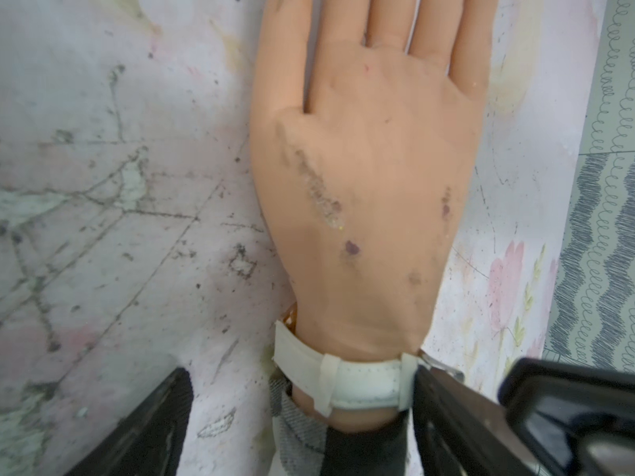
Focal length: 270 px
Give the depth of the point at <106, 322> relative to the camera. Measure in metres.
0.08
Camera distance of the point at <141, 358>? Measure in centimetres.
9
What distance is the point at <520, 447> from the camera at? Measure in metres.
0.08
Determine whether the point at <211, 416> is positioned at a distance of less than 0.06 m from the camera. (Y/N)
N
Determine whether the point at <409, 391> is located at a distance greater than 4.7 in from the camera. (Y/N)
N
